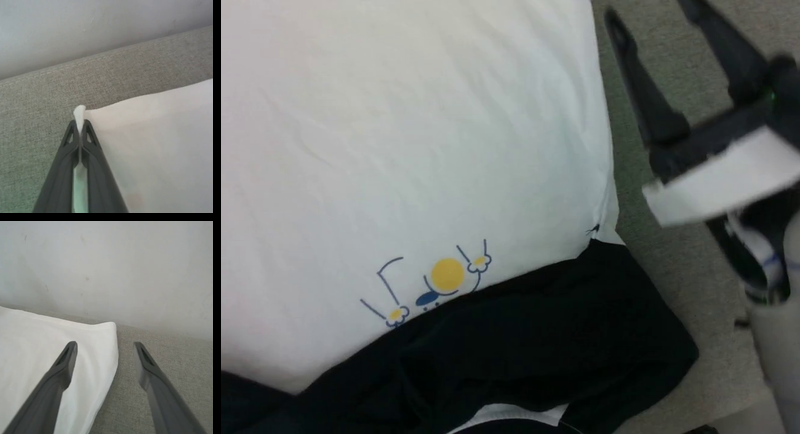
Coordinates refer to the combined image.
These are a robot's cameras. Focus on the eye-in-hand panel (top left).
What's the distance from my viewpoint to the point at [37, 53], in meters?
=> 0.216 m
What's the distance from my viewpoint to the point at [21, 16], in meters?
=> 0.150 m
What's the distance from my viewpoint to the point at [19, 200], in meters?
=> 0.092 m
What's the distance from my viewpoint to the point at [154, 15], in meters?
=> 0.208 m
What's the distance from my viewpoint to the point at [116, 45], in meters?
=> 0.249 m
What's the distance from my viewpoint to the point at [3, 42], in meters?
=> 0.176 m
